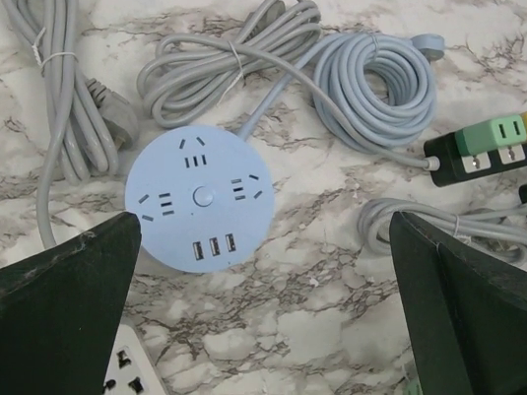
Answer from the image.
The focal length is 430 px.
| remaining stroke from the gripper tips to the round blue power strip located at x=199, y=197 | 10.1 cm |
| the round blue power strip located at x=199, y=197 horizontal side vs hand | Left |
